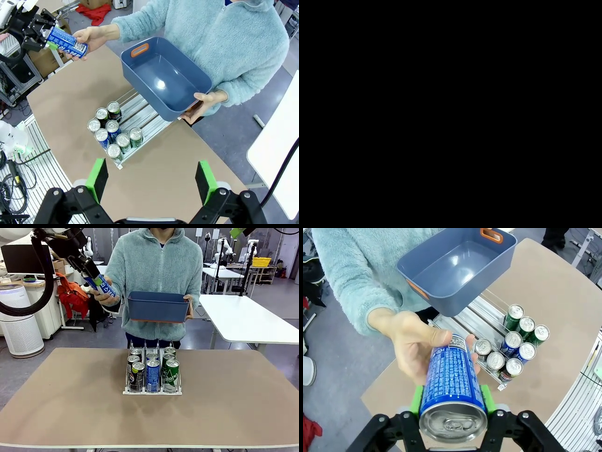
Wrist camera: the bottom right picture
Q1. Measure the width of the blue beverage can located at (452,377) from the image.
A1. roughly 0.042 m

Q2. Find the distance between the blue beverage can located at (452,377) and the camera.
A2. roughly 0.122 m

